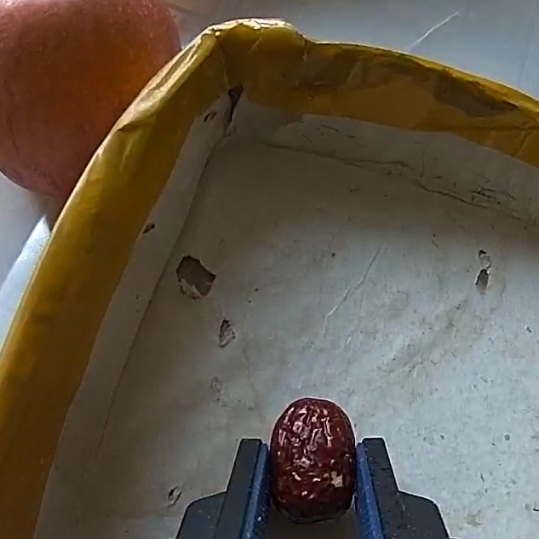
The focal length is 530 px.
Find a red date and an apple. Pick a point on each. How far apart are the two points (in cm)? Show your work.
Red date: pixel (314, 435), depth ~ 11.9 cm
Apple: pixel (68, 43), depth ~ 10.9 cm
Difference across the image ~ 11.4 cm
Depth difference = 11.9 - 10.9 = 1.0 cm
Distance = sqrt(difference across the image**2 + depth difference**2) = sqrt(11.4**2 + 1.0**2) = 11.4 cm
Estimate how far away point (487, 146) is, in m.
0.143
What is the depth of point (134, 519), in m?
0.120
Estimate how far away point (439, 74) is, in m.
0.128
